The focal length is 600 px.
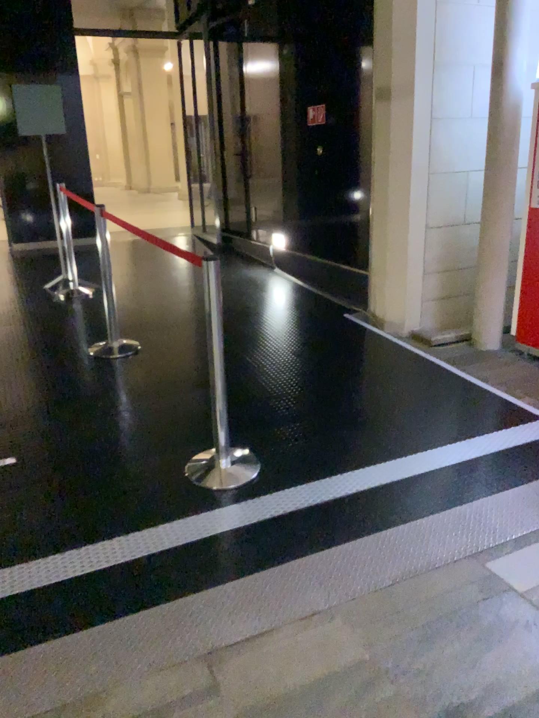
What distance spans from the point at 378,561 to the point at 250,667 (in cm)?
66

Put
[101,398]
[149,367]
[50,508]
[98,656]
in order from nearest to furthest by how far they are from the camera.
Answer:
[98,656], [50,508], [101,398], [149,367]

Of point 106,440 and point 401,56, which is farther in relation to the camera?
point 401,56

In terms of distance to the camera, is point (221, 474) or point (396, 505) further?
point (221, 474)

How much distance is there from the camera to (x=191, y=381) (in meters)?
3.69

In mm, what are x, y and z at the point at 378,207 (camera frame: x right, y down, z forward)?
(862, -1119, 4676)

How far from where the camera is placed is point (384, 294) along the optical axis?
4.80m

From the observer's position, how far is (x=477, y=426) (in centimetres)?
319

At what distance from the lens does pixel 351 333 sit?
4539 millimetres

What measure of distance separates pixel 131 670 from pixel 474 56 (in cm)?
454

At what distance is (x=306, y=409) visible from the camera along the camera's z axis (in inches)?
134

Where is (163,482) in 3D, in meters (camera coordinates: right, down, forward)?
(-0.48, 0.60, 2.72)

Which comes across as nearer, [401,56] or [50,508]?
[50,508]

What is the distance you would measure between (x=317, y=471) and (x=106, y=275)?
2123 mm

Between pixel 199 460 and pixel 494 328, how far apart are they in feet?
8.47

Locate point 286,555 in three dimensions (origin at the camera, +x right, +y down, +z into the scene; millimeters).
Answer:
(68, 770, 2262)

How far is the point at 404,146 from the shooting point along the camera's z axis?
14.4 ft

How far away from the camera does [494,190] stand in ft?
13.6

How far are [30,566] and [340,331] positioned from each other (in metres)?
2.95

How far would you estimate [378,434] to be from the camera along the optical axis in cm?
313

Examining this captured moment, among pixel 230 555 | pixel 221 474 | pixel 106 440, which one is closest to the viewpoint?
pixel 230 555

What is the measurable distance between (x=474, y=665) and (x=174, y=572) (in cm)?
104

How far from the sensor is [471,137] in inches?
182
